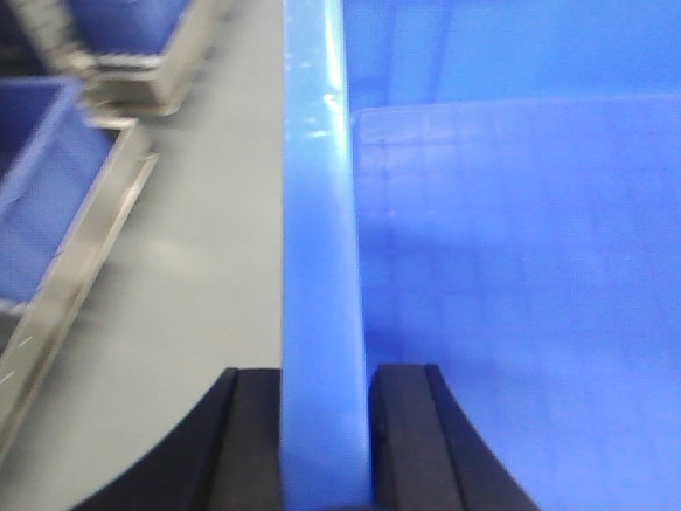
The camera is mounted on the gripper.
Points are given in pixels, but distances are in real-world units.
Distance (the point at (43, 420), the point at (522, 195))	1044 millimeters
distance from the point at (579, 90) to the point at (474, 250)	117 millimeters
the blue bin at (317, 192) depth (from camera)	137 millimeters
